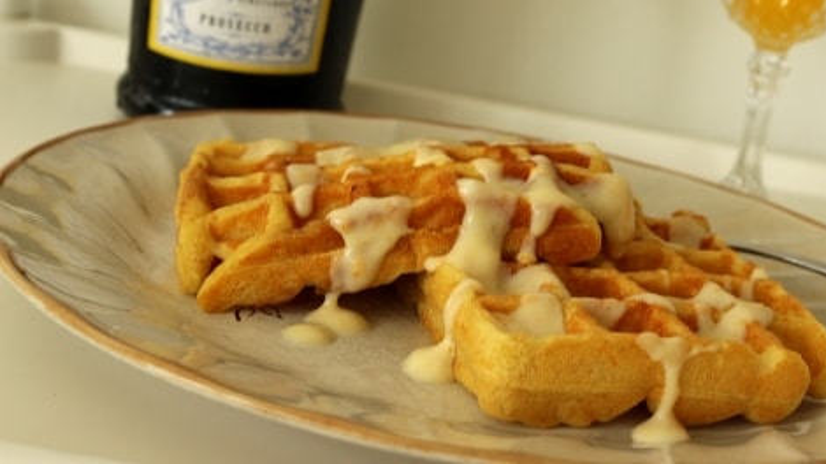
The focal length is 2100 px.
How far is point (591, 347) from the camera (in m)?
0.615
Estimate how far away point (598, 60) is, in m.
0.990
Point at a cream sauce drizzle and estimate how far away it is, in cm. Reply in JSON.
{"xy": [670, 389], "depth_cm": 61.9}
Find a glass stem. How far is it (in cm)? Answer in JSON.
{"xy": [756, 118], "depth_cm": 91.1}
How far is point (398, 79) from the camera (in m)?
0.995
